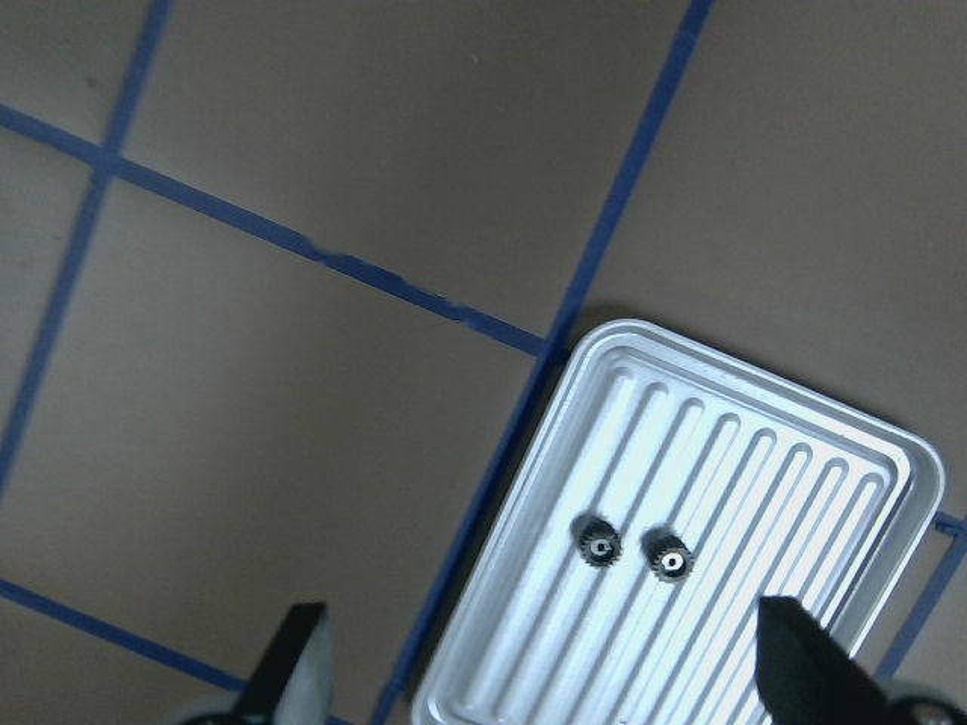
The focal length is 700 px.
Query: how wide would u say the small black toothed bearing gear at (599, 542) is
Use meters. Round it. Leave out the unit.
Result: 0.02
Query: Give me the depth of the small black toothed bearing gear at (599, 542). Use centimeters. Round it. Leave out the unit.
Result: 36
